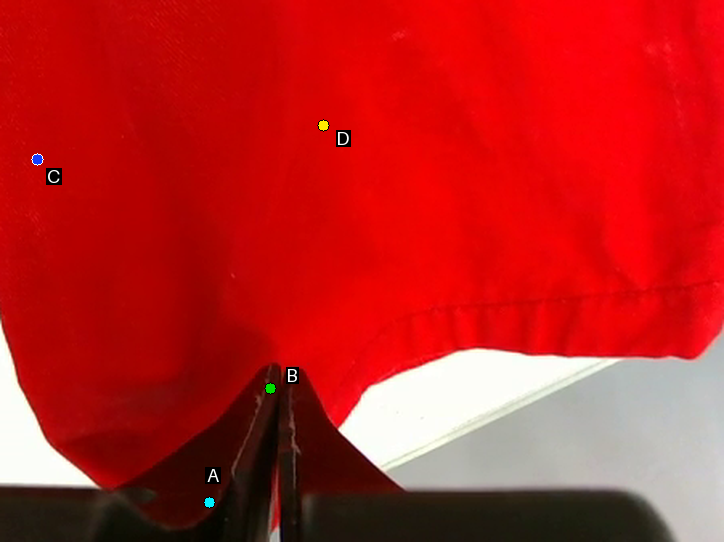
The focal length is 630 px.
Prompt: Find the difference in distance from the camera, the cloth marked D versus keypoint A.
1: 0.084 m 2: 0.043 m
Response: 1

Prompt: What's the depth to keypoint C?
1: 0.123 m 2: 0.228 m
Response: 1

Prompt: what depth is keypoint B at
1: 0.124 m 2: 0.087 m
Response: 1

